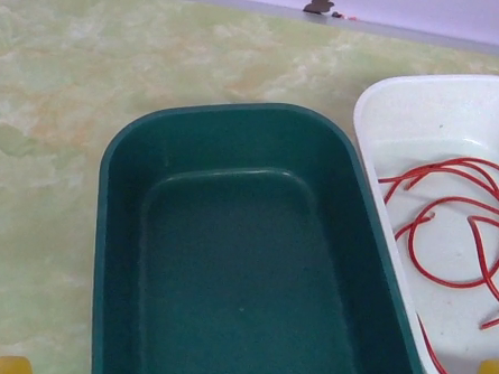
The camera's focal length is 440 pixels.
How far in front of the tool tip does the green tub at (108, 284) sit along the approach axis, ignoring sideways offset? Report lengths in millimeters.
About 122 millimetres.
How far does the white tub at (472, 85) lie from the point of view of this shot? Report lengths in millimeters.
The white tub at (472, 85) sits about 338 millimetres away.
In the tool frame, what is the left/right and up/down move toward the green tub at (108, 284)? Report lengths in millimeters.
To center the green tub at (108, 284) on the tool axis, the gripper moves 80 millimetres to the left and 78 millimetres down.
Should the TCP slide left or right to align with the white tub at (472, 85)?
Going by the photo, right.
